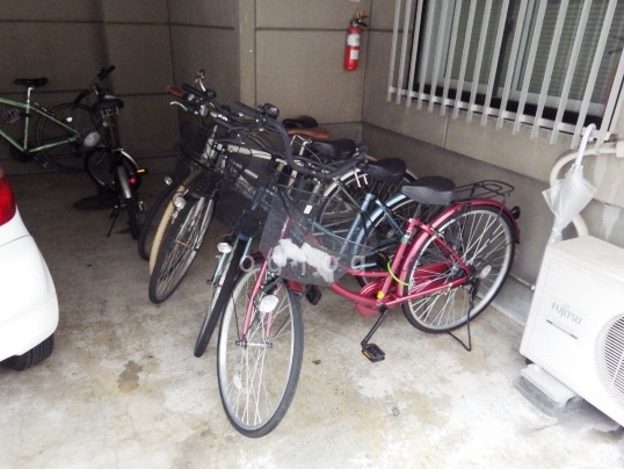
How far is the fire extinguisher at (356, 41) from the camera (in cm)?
327.6
